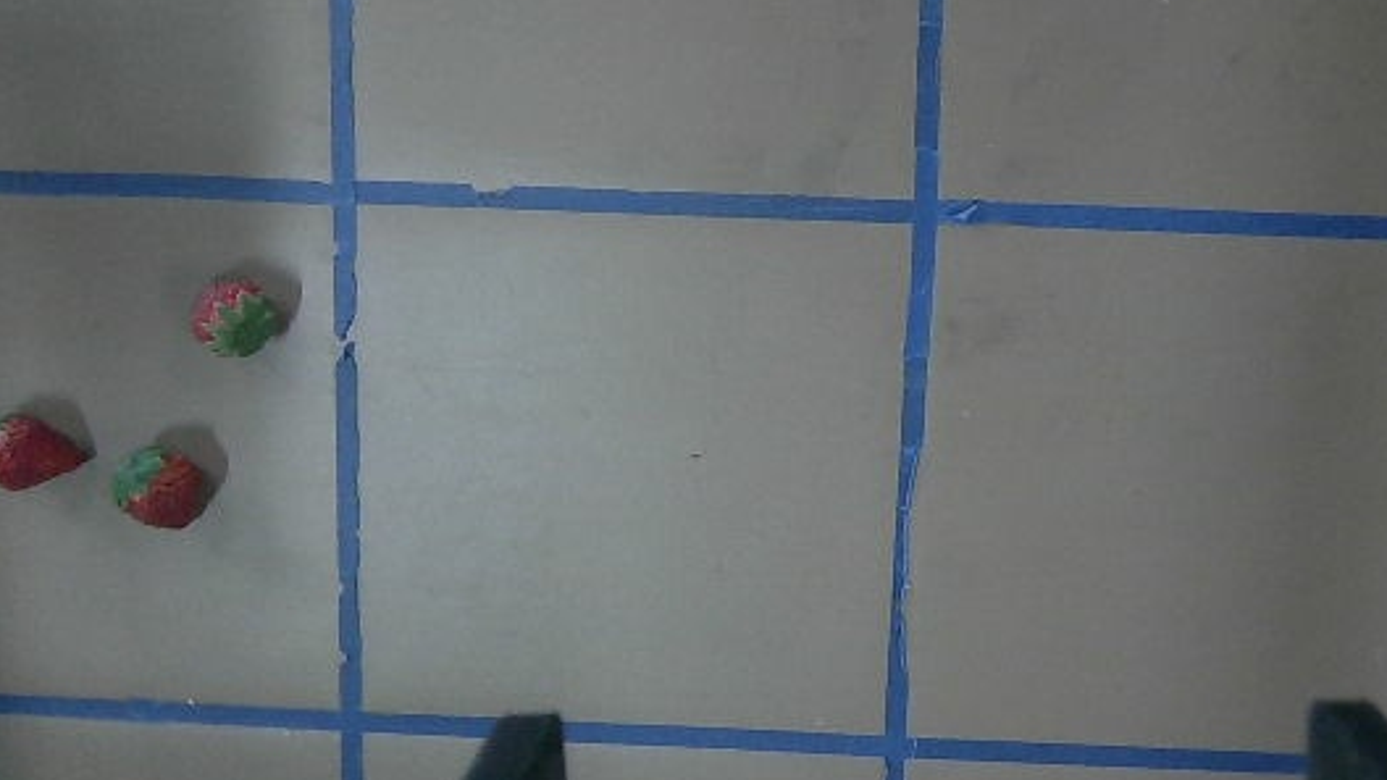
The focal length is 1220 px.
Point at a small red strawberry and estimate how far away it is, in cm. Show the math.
Position in the image: (158, 484)
Opposite edges: (128, 456), (193, 521)
Span in the image = √((193 − 128)² + (521 − 456)²) = 92 px
True span ≈ 3.7 cm
Depth = focal length × true span ÷ span in the image = 1220 × 3.7 ÷ 92 = 49.1 cm
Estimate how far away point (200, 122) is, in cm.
50.5
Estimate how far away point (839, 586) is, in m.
0.531
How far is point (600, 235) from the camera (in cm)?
51.0
